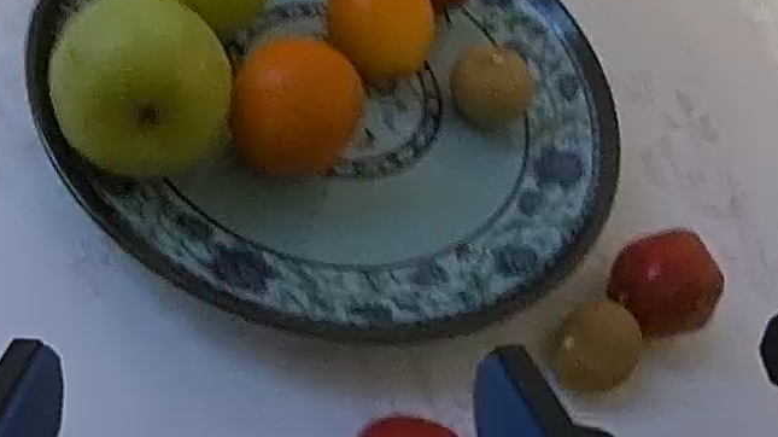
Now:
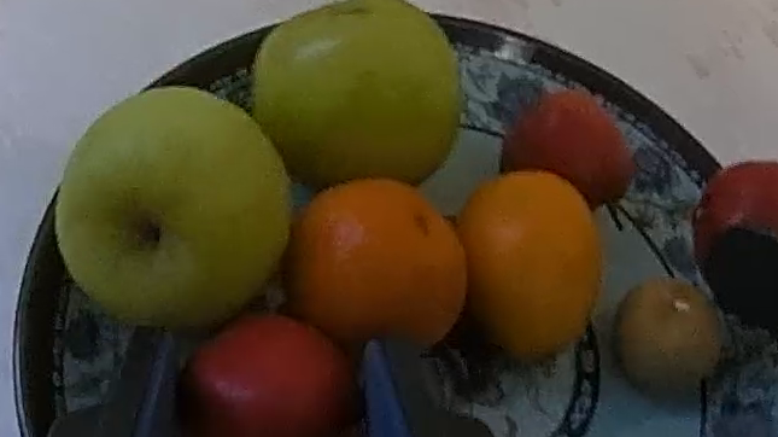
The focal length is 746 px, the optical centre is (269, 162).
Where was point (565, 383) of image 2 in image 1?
[413, 117]
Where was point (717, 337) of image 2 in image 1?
[530, 88]
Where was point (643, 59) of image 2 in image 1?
out of view
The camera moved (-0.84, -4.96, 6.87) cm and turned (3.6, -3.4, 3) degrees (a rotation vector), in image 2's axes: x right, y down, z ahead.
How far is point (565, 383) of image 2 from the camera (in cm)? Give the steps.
Match in image 1: (413, 117)
Lens distortion: too large to triangulate
Estimated depth ≈ 14.6 cm
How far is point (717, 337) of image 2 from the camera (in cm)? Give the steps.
Match in image 1: (530, 88)
Lens distortion: too large to triangulate
Estimated depth ≈ 13.2 cm
